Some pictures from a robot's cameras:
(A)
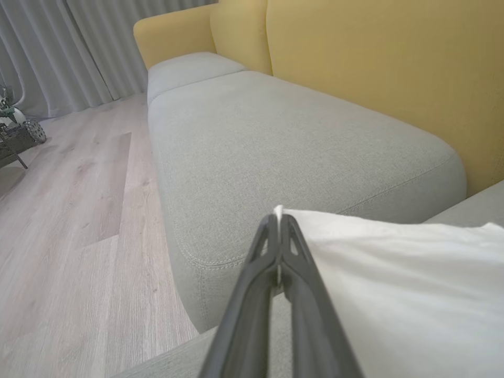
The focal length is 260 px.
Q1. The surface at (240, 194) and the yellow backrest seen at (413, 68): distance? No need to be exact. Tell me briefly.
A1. It comes to 47 centimeters.

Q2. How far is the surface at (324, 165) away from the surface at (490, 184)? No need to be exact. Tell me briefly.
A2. ~35 centimeters

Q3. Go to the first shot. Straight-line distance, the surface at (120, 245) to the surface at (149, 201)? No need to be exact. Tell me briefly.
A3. Just about 25 centimeters.

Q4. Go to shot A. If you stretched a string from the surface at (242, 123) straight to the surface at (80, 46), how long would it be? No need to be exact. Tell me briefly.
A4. approx 304 centimeters

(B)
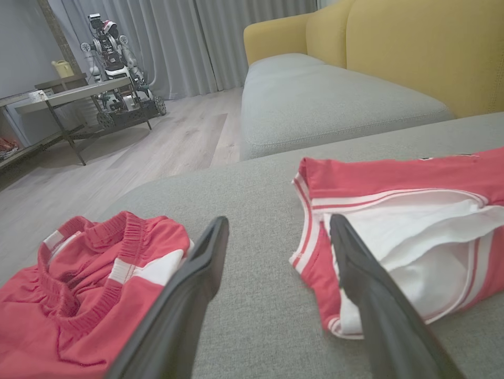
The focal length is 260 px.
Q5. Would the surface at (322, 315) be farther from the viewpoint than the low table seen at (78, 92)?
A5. No

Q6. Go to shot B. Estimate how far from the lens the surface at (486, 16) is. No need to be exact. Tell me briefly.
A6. The camera is 50 centimeters from the surface at (486, 16).

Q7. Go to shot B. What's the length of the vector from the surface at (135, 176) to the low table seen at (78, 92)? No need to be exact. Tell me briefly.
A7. They're about 78 centimeters apart.

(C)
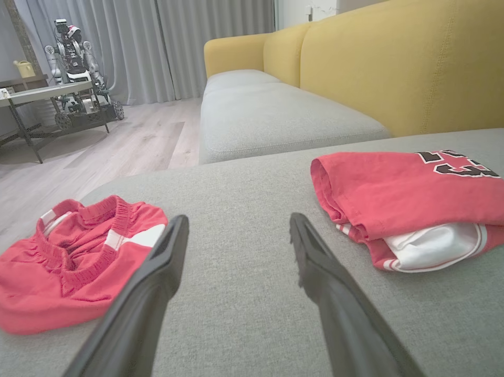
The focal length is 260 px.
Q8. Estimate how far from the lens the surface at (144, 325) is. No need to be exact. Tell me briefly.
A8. The camera is 6 centimeters from the surface at (144, 325).

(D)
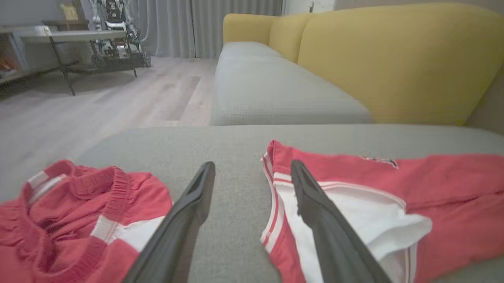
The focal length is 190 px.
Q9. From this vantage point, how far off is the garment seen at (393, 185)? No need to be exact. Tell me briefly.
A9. Somewhere near 24 centimeters.

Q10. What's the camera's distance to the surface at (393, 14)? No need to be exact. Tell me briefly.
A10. Estimated at 65 centimeters.

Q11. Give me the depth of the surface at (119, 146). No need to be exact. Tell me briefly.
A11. About 35 centimeters.

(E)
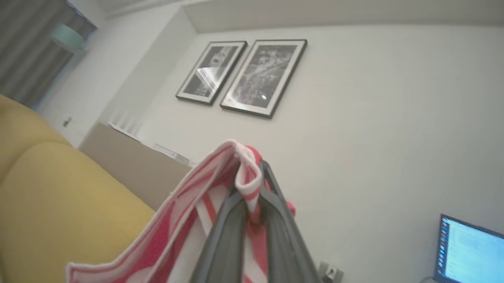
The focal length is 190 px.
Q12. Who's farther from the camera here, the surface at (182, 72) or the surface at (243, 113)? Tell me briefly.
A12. The farther one is the surface at (182, 72).

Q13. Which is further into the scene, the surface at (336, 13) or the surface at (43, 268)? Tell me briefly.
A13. The surface at (336, 13), by depth.

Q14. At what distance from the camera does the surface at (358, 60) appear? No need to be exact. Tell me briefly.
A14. About 103 centimeters from the camera.

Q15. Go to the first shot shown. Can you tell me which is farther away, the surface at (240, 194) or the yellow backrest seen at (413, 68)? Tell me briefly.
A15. The yellow backrest seen at (413, 68).

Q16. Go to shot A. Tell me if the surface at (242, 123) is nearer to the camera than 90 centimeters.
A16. Yes

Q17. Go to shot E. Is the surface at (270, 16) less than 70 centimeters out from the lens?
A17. No

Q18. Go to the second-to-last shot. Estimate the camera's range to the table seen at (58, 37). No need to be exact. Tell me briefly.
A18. The depth is 136 centimeters.

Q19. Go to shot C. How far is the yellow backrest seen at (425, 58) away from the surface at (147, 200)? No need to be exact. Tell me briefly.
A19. The distance is about 74 centimeters.

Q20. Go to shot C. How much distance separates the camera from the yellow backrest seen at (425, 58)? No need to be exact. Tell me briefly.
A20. It's about 66 centimeters away.

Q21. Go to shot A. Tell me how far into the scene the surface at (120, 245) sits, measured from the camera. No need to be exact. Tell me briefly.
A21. Roughly 95 centimeters.

